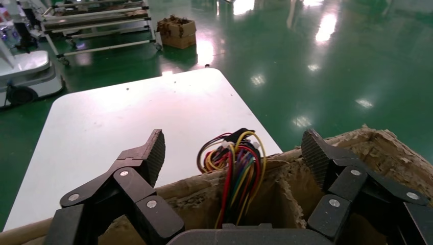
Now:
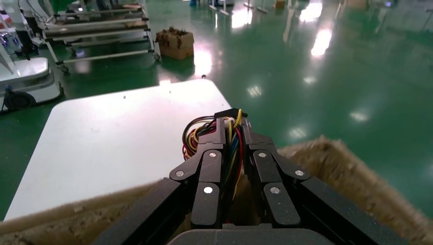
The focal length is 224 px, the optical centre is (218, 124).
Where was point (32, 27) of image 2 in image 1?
[30, 19]
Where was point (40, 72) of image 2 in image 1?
[40, 65]
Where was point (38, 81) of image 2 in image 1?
[39, 75]
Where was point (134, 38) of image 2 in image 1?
[134, 28]
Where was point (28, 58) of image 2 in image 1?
[28, 52]
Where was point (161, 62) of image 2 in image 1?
[163, 52]
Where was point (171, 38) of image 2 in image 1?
[173, 26]
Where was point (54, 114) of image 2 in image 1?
[55, 108]
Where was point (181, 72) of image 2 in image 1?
[183, 62]
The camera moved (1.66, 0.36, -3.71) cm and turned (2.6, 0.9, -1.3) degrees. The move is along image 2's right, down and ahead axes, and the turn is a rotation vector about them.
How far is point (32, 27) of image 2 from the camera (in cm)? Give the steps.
In image 1: (30, 19)
Lens distortion: small
With the camera's turn undone = (30, 19) rotated by (-2.6, -0.9, 1.3) degrees = (30, 26)
Shift in x = 30 - 32 = -2 px, too small to triangulate
Depth by eye ≈ 190.5 cm
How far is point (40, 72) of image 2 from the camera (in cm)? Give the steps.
In image 1: (40, 65)
Lens distortion: small
With the camera's turn undone = (40, 65) rotated by (-2.6, -0.9, 1.3) degrees = (38, 71)
Shift in x = 38 - 40 = -2 px, too small to triangulate
Depth by eye ≈ 181.2 cm
